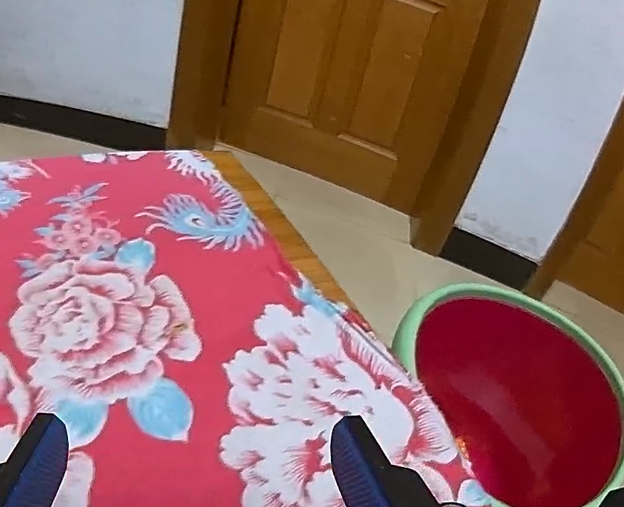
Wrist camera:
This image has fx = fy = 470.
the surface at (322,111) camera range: 5.3 feet
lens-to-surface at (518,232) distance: 4.8 feet
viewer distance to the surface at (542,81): 3.9 feet
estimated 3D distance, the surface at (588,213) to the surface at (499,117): 1.5 feet
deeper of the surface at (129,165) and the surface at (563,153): the surface at (563,153)
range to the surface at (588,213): 4.4 feet
